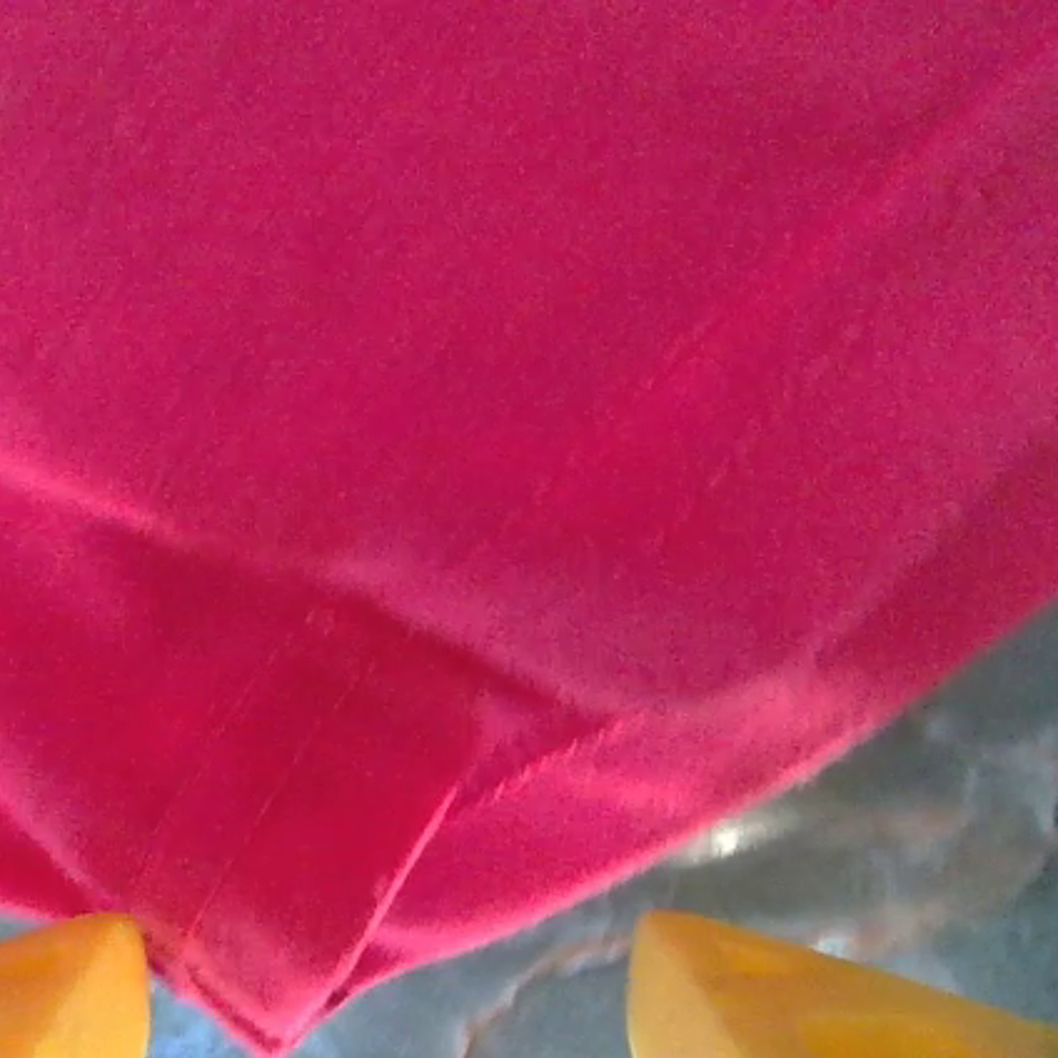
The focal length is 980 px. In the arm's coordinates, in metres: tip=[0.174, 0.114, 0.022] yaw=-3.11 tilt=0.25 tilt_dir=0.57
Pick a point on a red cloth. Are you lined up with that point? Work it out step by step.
Red cloth: pixel (265, 475)
Spot straight below the gripper: (398, 920)
Error right in the image ~ -0.011 m
Error up in the image ~ 0.047 m
Image right, in the arm's axes = (cos(yaw), sin(yaw)) = (cos(-3.11), sin(-3.11)) = (-1.000, -0.032)
Image up, in the arm's axes = (-sin(yaw), cos(yaw)) = (0.032, -1.000)
Move = error right * image right + error up * image up = -0.011 * (-1.000, -0.032) + 0.047 * (0.032, -1.000) = (0.013, -0.047) m
Target = tip + move = (0.174, 0.114) + (0.013, -0.047) = (0.187, 0.067) m
Distance to move = sqrt(0.013**2 + (-0.047)**2) = 0.049 m
Lined up (within 0.02 m)? 0.049 >= 0.02, so no
